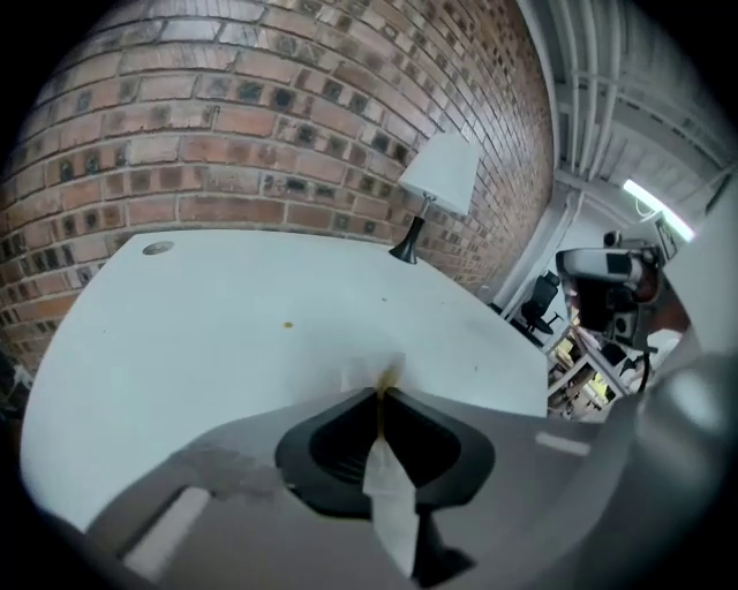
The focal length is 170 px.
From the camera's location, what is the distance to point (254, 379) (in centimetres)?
11.6

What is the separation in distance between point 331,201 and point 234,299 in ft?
1.170

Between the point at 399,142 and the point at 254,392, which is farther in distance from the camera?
the point at 399,142

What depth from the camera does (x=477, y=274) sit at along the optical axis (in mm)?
1461

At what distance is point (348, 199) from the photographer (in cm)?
43.6

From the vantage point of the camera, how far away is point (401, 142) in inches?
15.54

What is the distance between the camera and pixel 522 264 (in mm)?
2362

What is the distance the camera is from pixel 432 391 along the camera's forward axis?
16.8 cm

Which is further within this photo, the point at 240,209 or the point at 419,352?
the point at 240,209

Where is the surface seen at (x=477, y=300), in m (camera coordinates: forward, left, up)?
(0.475, -0.308, 0.002)

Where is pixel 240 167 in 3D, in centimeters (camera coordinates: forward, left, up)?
(24.9, 26.9, 26.8)

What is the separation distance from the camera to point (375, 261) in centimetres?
42.8

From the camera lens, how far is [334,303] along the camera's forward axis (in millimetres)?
231

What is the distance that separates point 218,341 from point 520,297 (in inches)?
132.17

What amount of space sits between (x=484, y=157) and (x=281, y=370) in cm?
105.4

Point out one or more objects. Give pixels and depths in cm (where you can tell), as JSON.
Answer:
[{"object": "table", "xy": [206, 311]}, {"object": "brick wall", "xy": [231, 115]}, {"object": "tissue", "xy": [360, 376], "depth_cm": 15.6}]

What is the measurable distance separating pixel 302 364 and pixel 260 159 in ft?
1.324

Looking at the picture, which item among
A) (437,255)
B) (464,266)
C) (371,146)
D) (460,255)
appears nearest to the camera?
(371,146)
